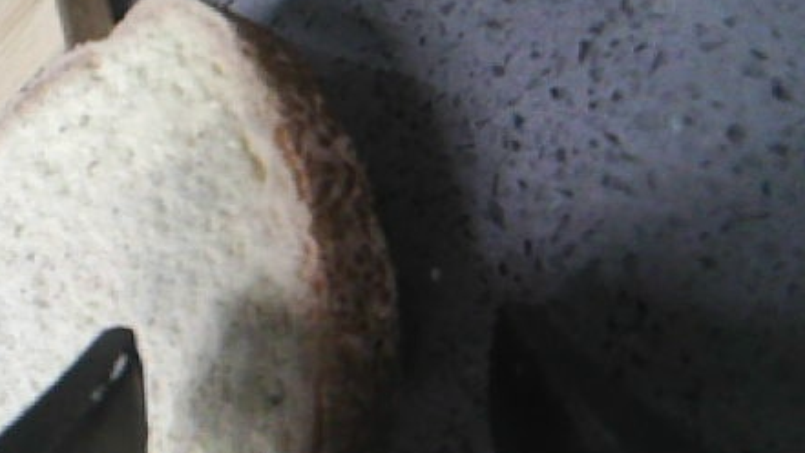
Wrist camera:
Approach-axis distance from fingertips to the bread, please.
~1.4 inches
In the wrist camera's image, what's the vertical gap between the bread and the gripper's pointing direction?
up 0.5 inches
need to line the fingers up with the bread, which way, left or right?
left
